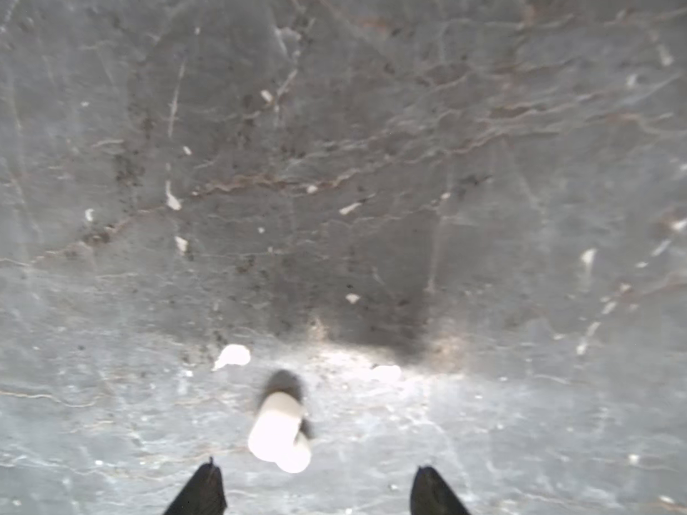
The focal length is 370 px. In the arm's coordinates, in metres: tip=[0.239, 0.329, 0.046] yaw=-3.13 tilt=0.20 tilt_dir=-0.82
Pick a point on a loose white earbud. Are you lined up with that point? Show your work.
Loose white earbud: at (278, 432)
Going straight down, the gripper lands at: (328, 394)
Error right in the picture ≈ -0.016 m
Error up in the picture ≈ -0.010 m
Picture right, in the arm's axes = (cos(yaw), sin(yaw)) = (cos(-3.13), sin(-3.13)) = (-1.000, -0.012)
Picture up, in the arm's axes = (-sin(yaw), cos(yaw)) = (0.012, -1.000)
Move = error right × picture right + error up × picture up = -0.016 × (-1.000, -0.012) + (-0.010) × (0.012, -1.000) = (0.016, 0.010) m
New position = tip + move = (0.239, 0.329) + (0.016, 0.010) = (0.255, 0.339) m
Length of the move = √(0.016² + 0.010²) = 0.019 m
Lined up (within 0.02 m)? 0.019 < 0.02, so yes
